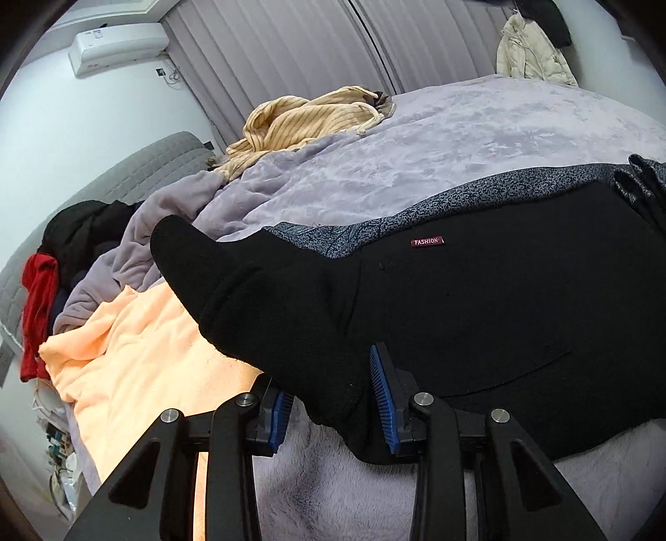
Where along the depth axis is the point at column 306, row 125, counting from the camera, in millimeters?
705
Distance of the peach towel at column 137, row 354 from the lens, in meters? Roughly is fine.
0.24
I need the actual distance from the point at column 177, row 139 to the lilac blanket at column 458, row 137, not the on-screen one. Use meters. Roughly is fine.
1.66
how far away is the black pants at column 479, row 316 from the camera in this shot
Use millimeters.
109
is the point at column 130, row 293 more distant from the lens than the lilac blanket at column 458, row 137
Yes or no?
yes
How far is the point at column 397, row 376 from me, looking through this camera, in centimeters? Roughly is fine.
9
